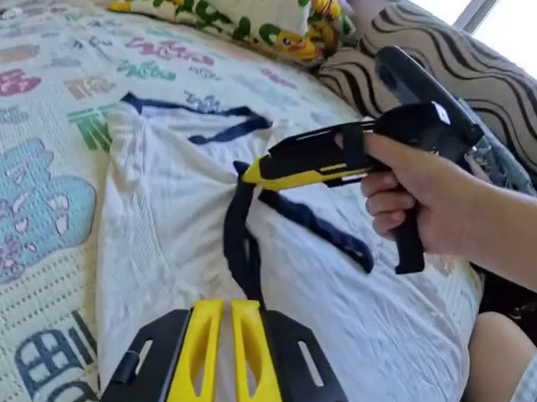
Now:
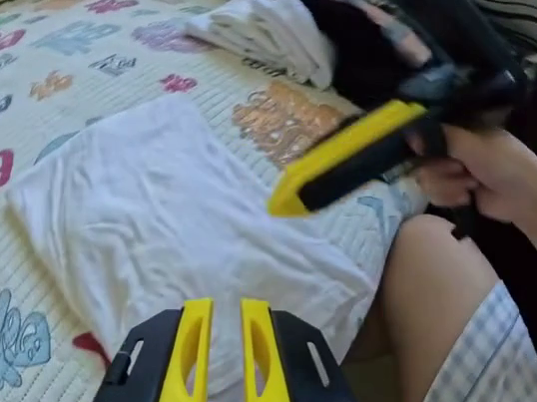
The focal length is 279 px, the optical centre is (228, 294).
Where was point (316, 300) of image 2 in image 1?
[455, 346]
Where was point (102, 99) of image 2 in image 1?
hidden
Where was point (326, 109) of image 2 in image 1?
hidden
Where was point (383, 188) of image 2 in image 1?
[468, 290]
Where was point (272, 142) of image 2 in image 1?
hidden
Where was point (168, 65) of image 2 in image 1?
hidden
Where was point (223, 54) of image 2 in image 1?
hidden
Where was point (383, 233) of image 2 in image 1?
[471, 318]
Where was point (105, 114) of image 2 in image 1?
hidden
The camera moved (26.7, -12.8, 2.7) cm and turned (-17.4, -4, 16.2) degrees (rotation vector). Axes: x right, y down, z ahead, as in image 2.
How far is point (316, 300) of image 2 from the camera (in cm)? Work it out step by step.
Same point in image 1: (455, 346)
Lens distortion: too large to triangulate
Depth: about 27.6 cm
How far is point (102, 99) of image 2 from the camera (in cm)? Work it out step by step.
Same point in image 1: hidden, so can't triangulate
Depth: about 31.3 cm
